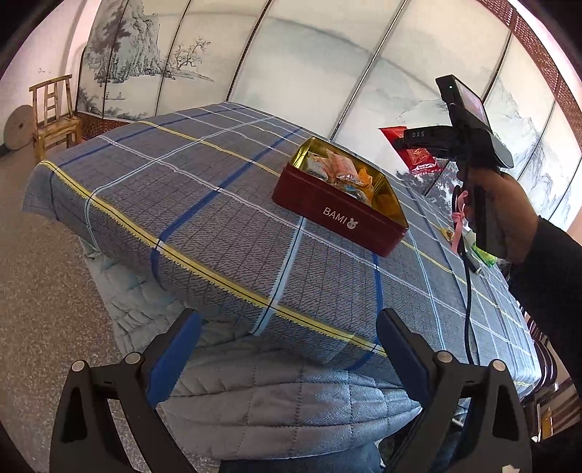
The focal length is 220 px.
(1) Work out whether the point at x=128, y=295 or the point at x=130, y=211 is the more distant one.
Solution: point at x=128, y=295
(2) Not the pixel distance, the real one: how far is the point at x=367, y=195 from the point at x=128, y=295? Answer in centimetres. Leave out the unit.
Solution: 43.8
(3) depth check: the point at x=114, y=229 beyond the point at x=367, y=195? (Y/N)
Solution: N
